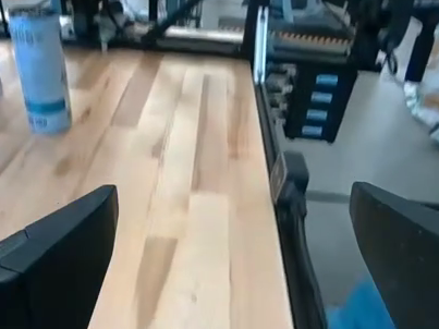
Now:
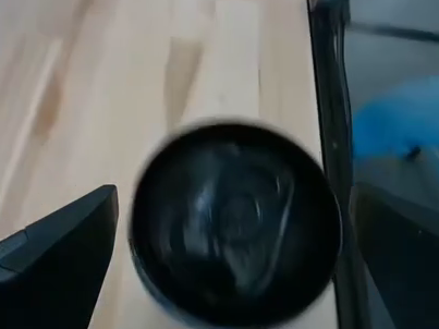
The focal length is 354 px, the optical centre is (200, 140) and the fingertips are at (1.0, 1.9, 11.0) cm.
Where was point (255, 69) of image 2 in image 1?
[226, 262]
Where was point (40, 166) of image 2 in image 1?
out of view
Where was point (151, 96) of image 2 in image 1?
[123, 298]
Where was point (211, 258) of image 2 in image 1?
out of view
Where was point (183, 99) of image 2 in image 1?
[155, 302]
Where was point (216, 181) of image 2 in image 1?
out of view
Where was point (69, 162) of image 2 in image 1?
out of view
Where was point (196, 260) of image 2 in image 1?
out of view
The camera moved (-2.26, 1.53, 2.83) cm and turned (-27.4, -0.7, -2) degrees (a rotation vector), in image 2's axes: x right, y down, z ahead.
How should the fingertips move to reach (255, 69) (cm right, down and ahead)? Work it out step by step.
Match in image 1: (226, 262)
Lens distortion: small
With the camera's turn undone = (226, 262) rotated by (27.4, 0.7, 2) degrees = (228, 89)
Parallax in x = 228 - 255 = -27 px
Pixels from centre = 228 - 200 = 28 px
Depth = (focal length · move right - pixels from centre · move ahead) / parallax = (354 · (-2.26) - 28 · 2.83) / (-27) = (-800.04 - 79.24) / (-27) = -879.28 / (-27) = 32.6 cm
Right of the camera = (x - centre x) · depth / focal length = (255 - 200) · 32.6 / 354 = 5.1 cm
Down from the camera = (y - centre y) · depth / focal length = (69 - 140) · 32.6 / 354 = -6.5 cm
From the fingertips = (right, down, depth) - fingertips = (5.1, -6.5, 32.6) - (1.0, 1.9, 11.0) = (4.1, -8.4, 21.6) cm
Between the fingers? no
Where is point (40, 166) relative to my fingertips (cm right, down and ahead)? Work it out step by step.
Match in image 1: out of view, so can't triangulate
Depth ≈ 25.9 cm
Right of the camera = (x - centre x) · depth / focal length = (40 - 200) · 25.9 / 354 = -11.7 cm
Down from the camera = (y - centre y) · depth / focal length = (166 - 140) · 25.9 / 354 = 1.9 cm
From the fingertips = (right, down, depth) - fingertips = (-11.7, 1.9, 25.9) - (1.0, 1.9, 11.0) = (-12.7, 0.0, 14.9) cm
Between the fingers? no
